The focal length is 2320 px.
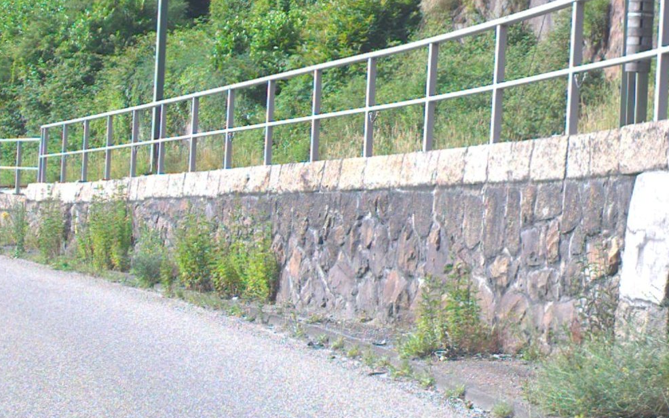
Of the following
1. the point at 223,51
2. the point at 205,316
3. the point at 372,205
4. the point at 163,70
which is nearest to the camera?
the point at 372,205

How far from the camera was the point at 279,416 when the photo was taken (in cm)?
1477

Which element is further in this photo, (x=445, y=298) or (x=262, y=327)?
(x=262, y=327)

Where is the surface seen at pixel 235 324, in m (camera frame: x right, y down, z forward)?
(-0.99, 1.15, 23.31)

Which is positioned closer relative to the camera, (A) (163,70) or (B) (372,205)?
(B) (372,205)

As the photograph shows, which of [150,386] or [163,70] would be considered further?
[163,70]

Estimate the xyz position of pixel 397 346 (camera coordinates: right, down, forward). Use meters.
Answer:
(0.51, 1.11, 18.94)

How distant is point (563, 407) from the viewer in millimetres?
13402

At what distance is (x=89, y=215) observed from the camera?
3808cm

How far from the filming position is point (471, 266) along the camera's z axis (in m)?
19.0

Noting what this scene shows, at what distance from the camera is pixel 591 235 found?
16601 mm

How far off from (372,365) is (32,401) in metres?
3.56

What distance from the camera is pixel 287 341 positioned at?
820 inches

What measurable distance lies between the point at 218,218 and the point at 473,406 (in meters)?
12.3

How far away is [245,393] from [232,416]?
61.6 inches

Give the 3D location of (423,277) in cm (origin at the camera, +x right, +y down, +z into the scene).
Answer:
(80, 62, 2092)

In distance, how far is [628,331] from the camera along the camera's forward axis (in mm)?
15295

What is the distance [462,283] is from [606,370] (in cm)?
424

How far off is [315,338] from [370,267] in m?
1.69

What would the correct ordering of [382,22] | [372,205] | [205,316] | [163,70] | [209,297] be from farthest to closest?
[163,70] → [382,22] → [209,297] → [205,316] → [372,205]

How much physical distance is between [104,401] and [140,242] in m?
16.8

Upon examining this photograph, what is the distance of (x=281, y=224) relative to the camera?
25.2m

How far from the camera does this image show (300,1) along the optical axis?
70.8m
